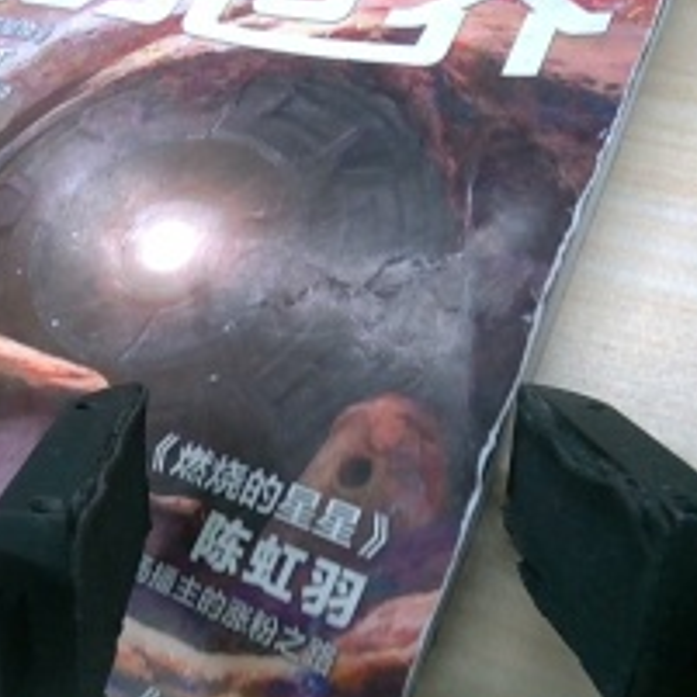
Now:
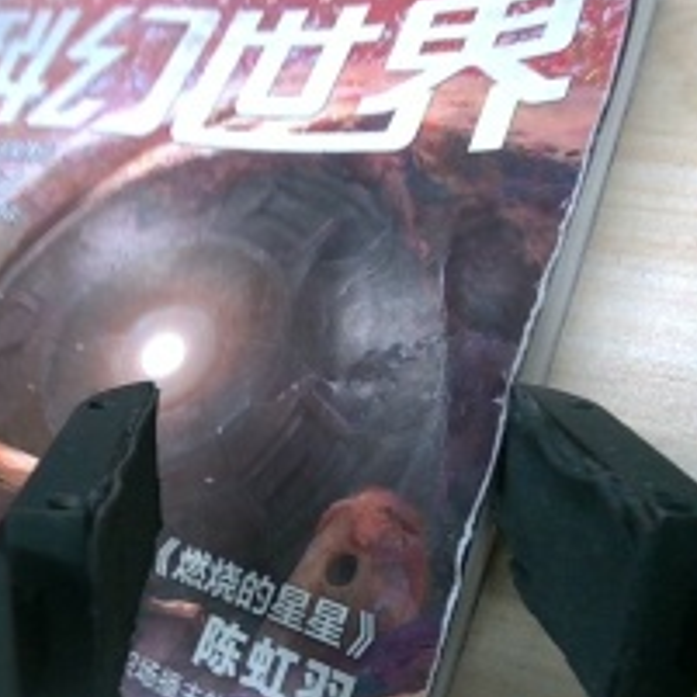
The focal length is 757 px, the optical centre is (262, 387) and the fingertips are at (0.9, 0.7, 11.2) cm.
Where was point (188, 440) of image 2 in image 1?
[191, 337]
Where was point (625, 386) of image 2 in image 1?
[638, 314]
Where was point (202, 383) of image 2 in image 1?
[208, 280]
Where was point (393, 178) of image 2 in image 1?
[421, 93]
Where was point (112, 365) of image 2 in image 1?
[111, 258]
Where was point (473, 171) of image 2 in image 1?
[505, 95]
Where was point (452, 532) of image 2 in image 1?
[473, 440]
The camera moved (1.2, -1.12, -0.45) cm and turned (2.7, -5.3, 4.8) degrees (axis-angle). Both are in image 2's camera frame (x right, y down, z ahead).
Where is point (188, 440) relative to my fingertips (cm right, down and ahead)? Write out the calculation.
In image 1: (191, 337)
Lens distortion: small
Without the rotation = (191, 337) rotated by (-2.7, 5.3, -4.8) degrees = (259, 376)
Disparity in x = 259 - 188 = 71 px
Pixels from centre = 259 - 262 = -3 px
Depth = (focal length · move right - pixels from centre · move ahead) / disparity = (757 · 1.2 - (-3) · (-0.45)) / 71 = (908.4 - 1.35) / 71 = 907.05 / 71 = 12.8 cm
Right of the camera = (x - centre x) · depth / focal length = (188 - 262) · 12.8 / 757 = -1.3 cm
Down from the camera = (y - centre y) · depth / focal length = (440 - 387) · 12.8 / 757 = 0.9 cm
From the fingertips = (right, down, depth) - fingertips = (-1.3, 0.9, 12.8) - (0.9, 0.7, 11.2) = (-2.2, 0.2, 1.6) cm
Is that point where the fingertips would close? maybe
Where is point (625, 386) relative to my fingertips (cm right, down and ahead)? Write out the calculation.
In image 1: (638, 314)
Lens distortion: small
Without the rotation = (638, 314) rotated by (-2.7, 5.3, -4.8) degrees = (721, 311)
Disparity in x = 721 - 625 = 96 px
Pixels from centre = 721 - 262 = 459 px
Depth = (focal length · move right - pixels from centre · move ahead) / disparity = (757 · 1.2 - 459 · (-0.45)) / 96 = (908.4 - (-206.55)) / 96 = 1114.95 / 96 = 11.6 cm
Right of the camera = (x - centre x) · depth / focal length = (625 - 262) · 11.6 / 757 = 5.6 cm
Down from the camera = (y - centre y) · depth / focal length = (386 - 387) · 11.6 / 757 = 0.0 cm
From the fingertips = (right, down, depth) - fingertips = (5.6, 0.0, 11.6) - (0.9, 0.7, 11.2) = (4.7, -0.7, 0.4) cm
Is that point where the fingertips would close? maybe
